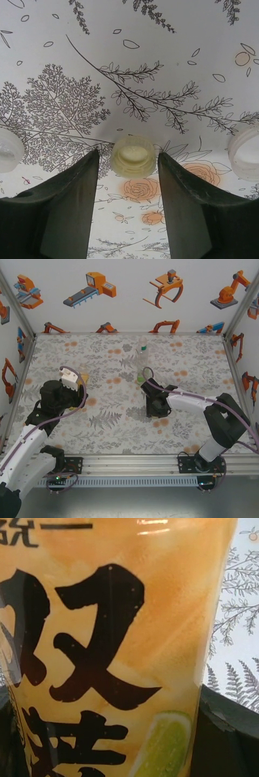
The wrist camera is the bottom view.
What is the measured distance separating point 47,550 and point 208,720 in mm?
59

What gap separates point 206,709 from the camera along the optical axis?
0.308 feet

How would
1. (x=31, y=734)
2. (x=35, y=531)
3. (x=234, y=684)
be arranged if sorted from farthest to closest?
(x=234, y=684) → (x=31, y=734) → (x=35, y=531)

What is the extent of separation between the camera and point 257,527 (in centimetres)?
32.7

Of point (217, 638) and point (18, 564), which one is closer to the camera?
point (18, 564)

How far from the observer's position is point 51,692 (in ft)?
0.240

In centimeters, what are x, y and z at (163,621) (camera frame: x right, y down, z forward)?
(0.7, -0.6, 6.8)

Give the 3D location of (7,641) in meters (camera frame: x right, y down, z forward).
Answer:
(-0.028, -0.001, 0.072)

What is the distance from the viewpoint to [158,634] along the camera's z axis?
6.9 cm

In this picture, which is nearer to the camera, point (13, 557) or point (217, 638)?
point (13, 557)

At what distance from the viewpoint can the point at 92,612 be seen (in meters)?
0.064

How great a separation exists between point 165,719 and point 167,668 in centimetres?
1.5

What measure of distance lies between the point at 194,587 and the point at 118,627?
18 mm

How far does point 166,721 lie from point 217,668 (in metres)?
0.228

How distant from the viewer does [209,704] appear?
0.099 metres

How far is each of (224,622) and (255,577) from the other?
0.057 metres

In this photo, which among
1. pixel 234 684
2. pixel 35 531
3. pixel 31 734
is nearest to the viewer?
pixel 35 531

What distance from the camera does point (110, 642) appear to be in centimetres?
6.7

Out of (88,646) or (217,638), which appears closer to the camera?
(88,646)

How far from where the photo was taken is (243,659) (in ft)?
0.992

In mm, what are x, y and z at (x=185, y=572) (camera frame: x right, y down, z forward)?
(11, -15, 65)

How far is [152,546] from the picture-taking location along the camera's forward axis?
0.060 meters

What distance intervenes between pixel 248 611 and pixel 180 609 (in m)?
0.265
